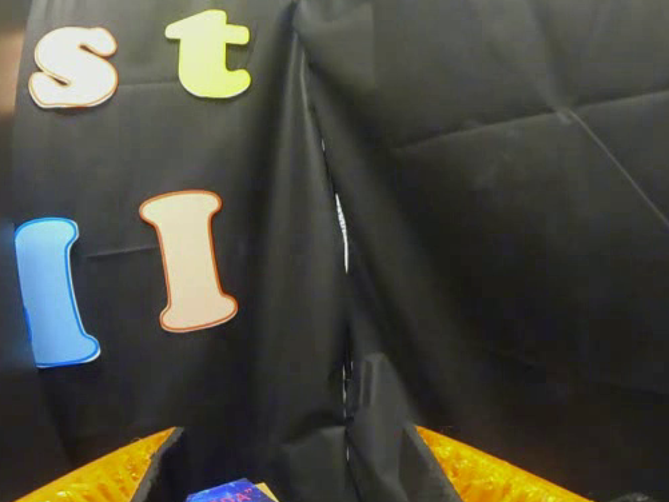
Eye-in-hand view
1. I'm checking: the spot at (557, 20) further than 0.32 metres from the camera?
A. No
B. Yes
B.
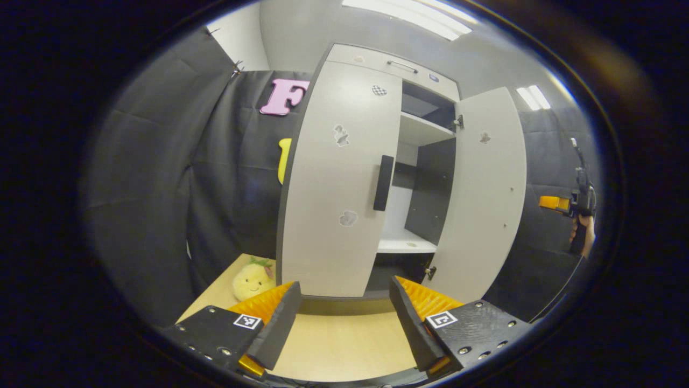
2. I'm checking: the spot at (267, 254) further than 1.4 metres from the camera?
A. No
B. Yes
A.
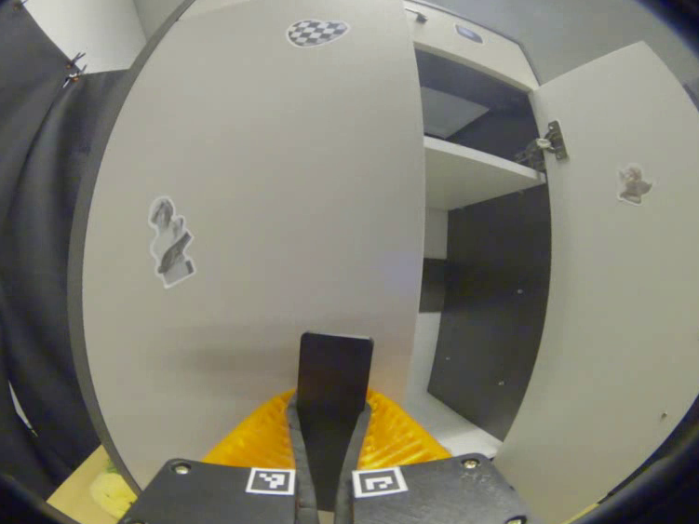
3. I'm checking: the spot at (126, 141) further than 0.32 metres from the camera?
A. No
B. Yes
A.
